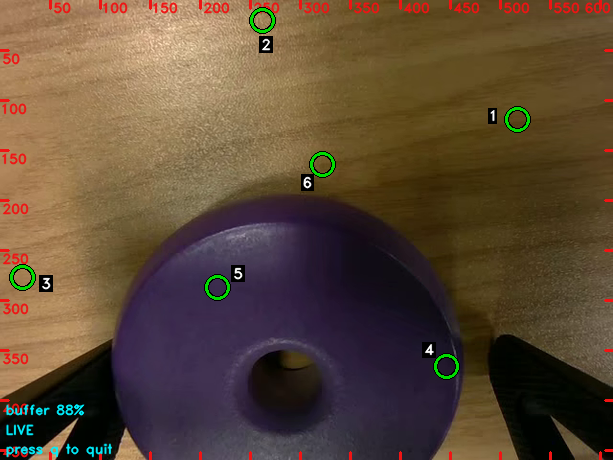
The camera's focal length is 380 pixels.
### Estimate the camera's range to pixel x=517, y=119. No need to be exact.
82 mm.

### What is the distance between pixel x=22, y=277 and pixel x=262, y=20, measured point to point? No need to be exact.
84 mm.

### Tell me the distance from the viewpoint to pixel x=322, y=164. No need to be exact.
84 mm.

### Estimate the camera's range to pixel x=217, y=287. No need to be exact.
72 mm.

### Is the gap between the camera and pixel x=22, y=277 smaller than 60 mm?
Nope.

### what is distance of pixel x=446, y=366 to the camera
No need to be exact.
76 mm.

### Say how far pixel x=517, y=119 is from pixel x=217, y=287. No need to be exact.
73 mm.

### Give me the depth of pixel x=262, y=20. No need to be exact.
77 mm.

